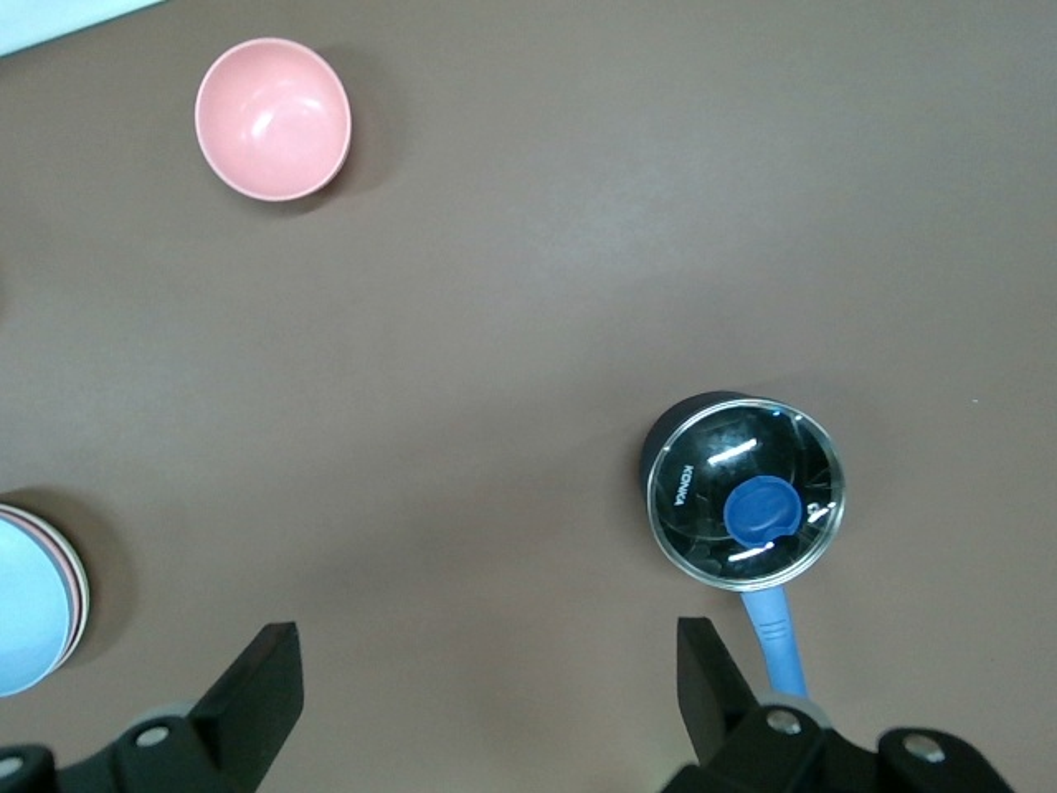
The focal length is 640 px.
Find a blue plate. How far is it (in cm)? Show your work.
Position in the image: (35, 598)
Endpoints: (35, 541), (35, 683)
Span in the image = 683 − 541 = 142 px
Physical span ≈ 14.4 cm
Distance = focal length × physical span ÷ span in the image = 640 × 14.4 ÷ 142 = 64.9 cm
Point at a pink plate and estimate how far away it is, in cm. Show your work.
Position in the image: (273, 119)
Endpoints: (273, 38), (273, 200)
Span in the image = 200 − 38 = 162 px
Physical span ≈ 13.8 cm
Distance = focal length × physical span ÷ span in the image = 640 × 13.8 ÷ 162 = 54.5 cm
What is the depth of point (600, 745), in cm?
68.1
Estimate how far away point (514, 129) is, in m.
0.600
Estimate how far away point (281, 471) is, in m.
0.652
